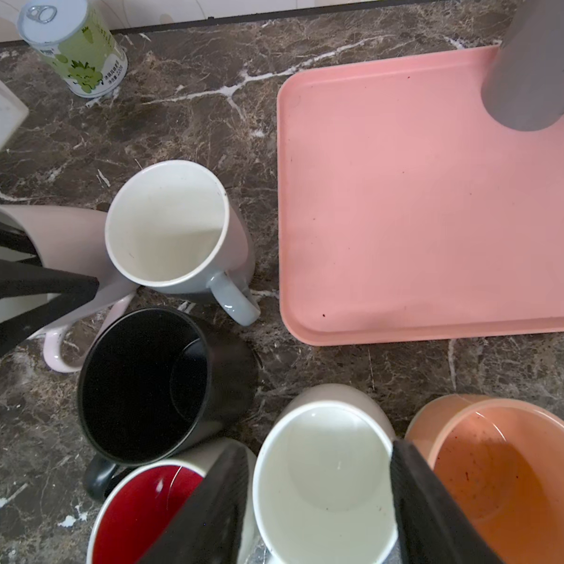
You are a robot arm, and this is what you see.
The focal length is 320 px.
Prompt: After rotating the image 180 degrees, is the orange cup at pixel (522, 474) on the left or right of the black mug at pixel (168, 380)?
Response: Left.

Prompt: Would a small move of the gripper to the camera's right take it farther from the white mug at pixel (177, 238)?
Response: Yes.

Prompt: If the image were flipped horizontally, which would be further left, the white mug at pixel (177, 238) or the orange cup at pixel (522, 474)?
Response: The orange cup.

